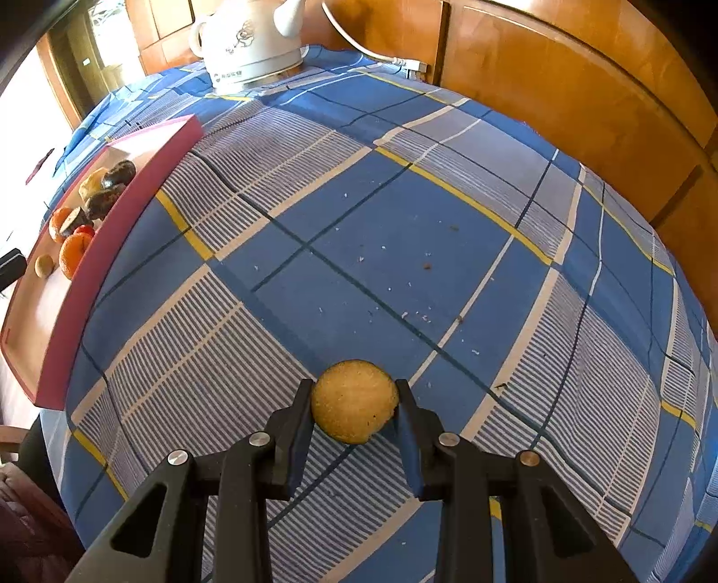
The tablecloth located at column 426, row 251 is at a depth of 0.161 m.
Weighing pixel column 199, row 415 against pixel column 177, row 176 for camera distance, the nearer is pixel column 199, row 415.
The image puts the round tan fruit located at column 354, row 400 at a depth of 0.101 m.
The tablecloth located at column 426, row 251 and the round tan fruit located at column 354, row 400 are 0.102 m apart.
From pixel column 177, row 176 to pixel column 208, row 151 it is 0.039 m.
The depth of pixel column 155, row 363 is 0.127 m.
